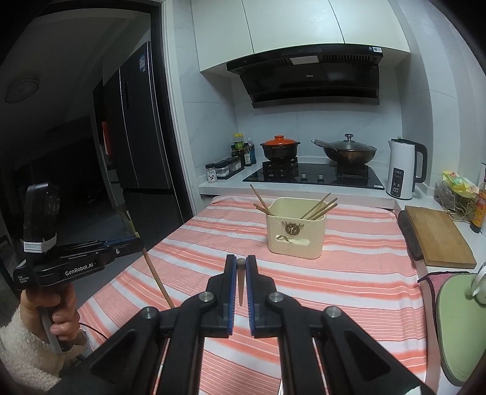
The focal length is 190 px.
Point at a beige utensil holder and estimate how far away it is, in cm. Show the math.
Location: (302, 240)
Endpoints: (266, 224), (325, 230)
Span in the image = sqrt((325 - 266)^2 + (230 - 224)^2) = 59 px
Actual span: about 15.7 cm
Depth = focal length * actual span / span in the image = 190 * 15.7 / 59 = 50.6 cm
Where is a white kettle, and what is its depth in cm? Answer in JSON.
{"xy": [397, 188], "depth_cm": 56.0}
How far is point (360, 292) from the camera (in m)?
0.33
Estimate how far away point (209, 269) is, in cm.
50.5
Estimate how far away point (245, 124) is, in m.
1.36
